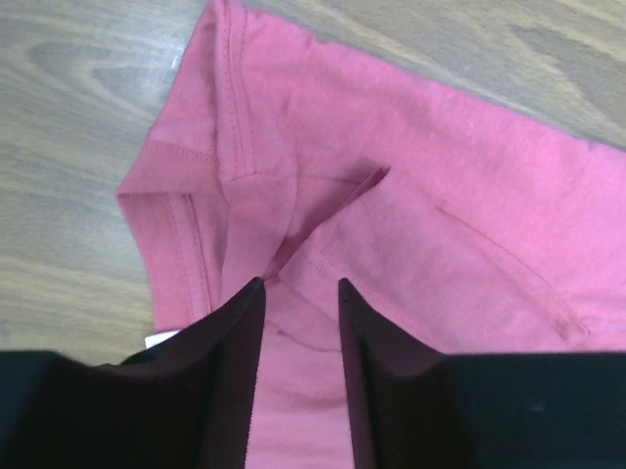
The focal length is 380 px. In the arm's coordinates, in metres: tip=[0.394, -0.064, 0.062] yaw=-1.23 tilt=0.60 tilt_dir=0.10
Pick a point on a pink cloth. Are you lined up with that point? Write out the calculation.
Pink cloth: at (303, 163)
Going straight down, the gripper lands at: (292, 262)
Error right in the image ≈ 0.007 m
Error up in the image ≈ 0.043 m
Image right, in the arm's axes = (cos(yaw), sin(yaw)) = (cos(-1.23), sin(-1.23)) = (0.334, -0.942)
Image up, in the arm's axes = (-sin(yaw), cos(yaw)) = (0.942, 0.334)
Move = error right × image right + error up × image up = 0.007 × (0.334, -0.942) + 0.043 × (0.942, 0.334) = (0.043, 0.008) m
Goal = tip + move = (0.394, -0.064) + (0.043, 0.008) = (0.437, -0.056) m
Length of the move = √(0.043² + 0.008²) = 0.044 m
Lined up (within 0.02 m)? 0.044 ≥ 0.02, so no
